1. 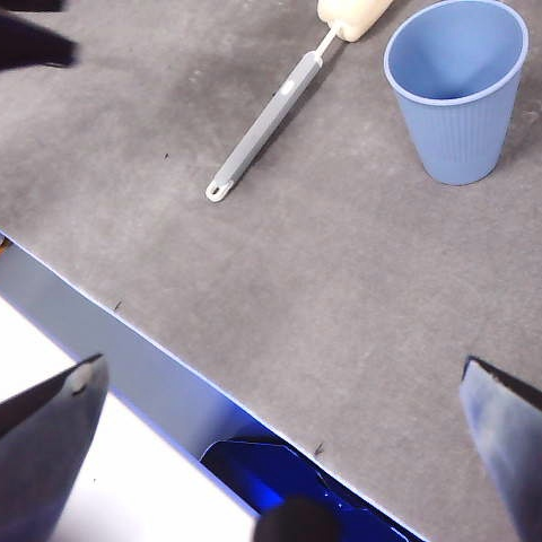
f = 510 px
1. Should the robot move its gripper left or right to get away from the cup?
left
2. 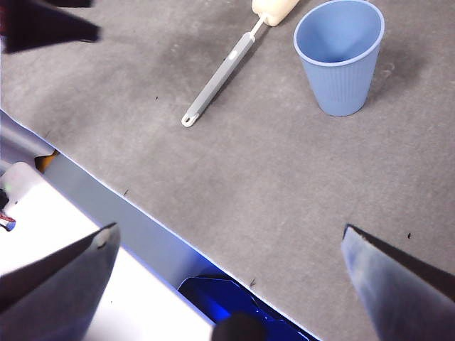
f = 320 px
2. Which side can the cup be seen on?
right
